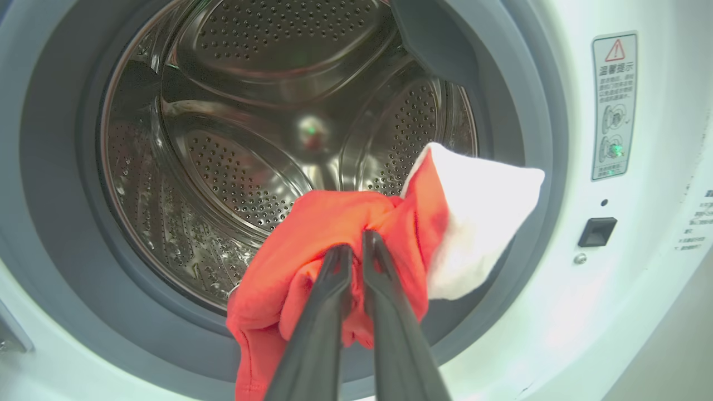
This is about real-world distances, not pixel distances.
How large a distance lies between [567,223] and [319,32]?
1.372 feet

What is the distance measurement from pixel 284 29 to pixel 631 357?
55.4cm

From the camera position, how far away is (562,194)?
0.160m

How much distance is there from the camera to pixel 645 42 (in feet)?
0.392

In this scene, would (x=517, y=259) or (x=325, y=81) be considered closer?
(x=517, y=259)

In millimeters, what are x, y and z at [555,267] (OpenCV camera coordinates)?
(140, 38, 187)

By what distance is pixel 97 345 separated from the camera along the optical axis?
0.182 meters

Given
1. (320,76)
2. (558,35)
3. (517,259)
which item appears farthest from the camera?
(320,76)

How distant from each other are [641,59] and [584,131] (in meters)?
0.040

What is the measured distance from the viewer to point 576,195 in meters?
0.161

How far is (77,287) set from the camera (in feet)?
0.534

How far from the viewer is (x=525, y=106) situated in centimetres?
13.4

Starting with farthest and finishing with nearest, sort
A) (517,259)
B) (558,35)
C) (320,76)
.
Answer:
(320,76), (517,259), (558,35)

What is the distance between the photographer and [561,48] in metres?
0.122

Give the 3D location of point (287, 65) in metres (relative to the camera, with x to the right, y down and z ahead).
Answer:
(-0.114, -0.239, 0.431)

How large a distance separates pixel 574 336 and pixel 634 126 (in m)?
0.163

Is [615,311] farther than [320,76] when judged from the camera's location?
No

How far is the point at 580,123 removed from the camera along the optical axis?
140 millimetres

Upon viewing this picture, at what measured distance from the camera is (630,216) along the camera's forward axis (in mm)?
165

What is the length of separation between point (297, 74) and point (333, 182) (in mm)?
193

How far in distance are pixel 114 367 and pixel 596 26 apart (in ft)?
1.194

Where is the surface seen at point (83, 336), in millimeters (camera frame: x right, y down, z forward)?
(-188, 84, 174)

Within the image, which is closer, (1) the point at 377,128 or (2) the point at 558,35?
(2) the point at 558,35
